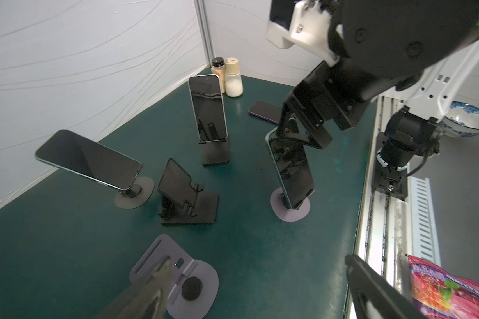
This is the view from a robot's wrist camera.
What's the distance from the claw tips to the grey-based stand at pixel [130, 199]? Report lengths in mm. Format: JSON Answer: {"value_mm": 445}
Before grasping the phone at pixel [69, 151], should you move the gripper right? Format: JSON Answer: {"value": false}
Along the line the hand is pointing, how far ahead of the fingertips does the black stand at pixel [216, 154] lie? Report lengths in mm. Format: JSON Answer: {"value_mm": 399}
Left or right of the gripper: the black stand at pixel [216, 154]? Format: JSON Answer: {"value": "left"}
